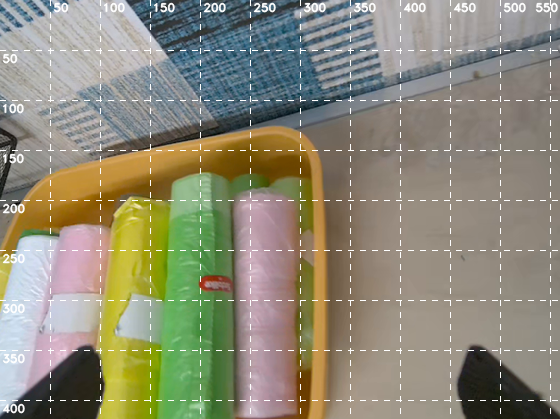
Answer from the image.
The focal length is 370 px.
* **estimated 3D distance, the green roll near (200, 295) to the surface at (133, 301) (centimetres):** 4.4
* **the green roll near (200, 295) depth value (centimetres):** 23.5
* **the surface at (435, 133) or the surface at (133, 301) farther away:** surface at (435, 133)
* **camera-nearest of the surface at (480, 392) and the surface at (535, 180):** surface at (480, 392)
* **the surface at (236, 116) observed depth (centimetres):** 45.6
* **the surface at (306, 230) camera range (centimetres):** 30.7
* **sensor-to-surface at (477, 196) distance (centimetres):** 31.8
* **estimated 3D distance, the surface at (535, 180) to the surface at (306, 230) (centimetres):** 20.0
